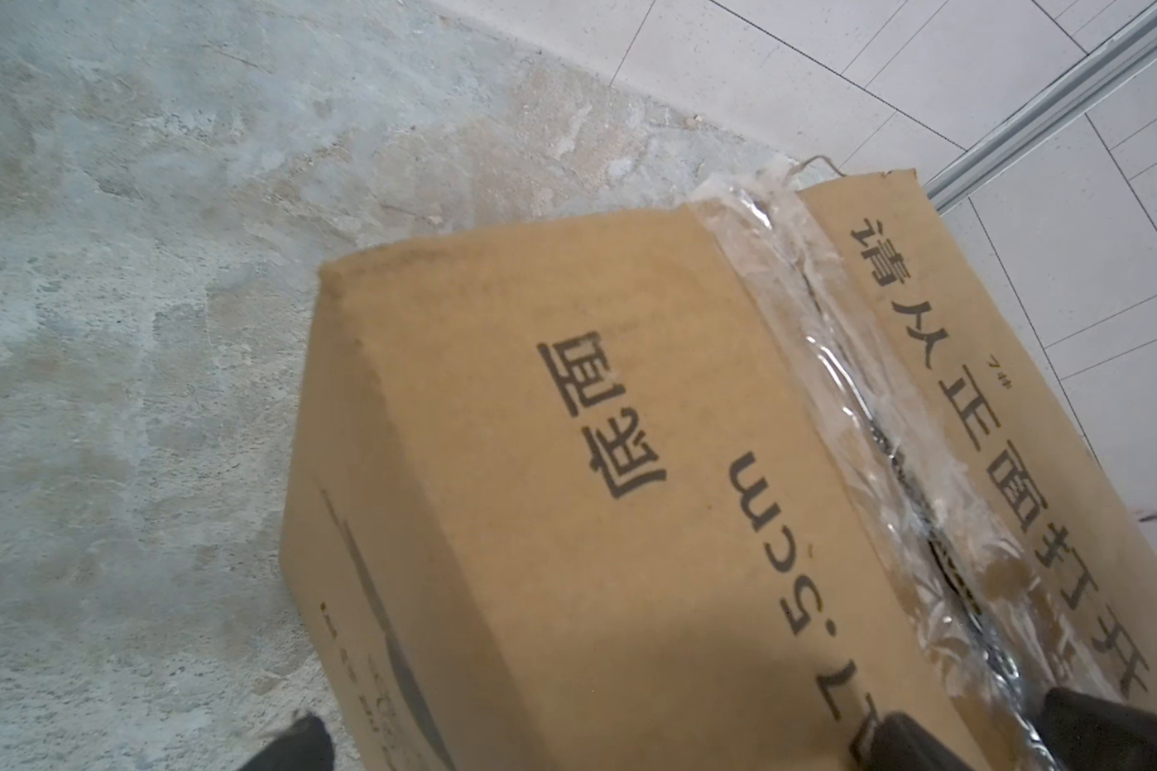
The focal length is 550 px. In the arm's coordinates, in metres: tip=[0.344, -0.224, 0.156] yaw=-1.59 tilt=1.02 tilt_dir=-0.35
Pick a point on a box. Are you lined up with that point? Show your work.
Box: at (588, 572)
Where the gripper would land if lowered vertically: (594, 748)
Offset right in the image ≈ -0.013 m
Offset up in the image ≈ 0.021 m
Image right, in the arm's axes = (cos(yaw), sin(yaw)) = (cos(-1.59), sin(-1.59)) = (-0.019, -1.000)
Image up, in the arm's axes = (-sin(yaw), cos(yaw)) = (1.000, -0.019)
Move = offset right × image right + offset up × image up = -0.013 × (-0.019, -1.000) + 0.021 × (1.000, -0.019) = (0.021, 0.013) m
New position = tip + move = (0.344, -0.224) + (0.021, 0.013) = (0.365, -0.211) m
Length of the move = √(0.021² + 0.013²) = 0.025 m
Lined up (within 0.02 m)? 0.025 ≥ 0.02, so no
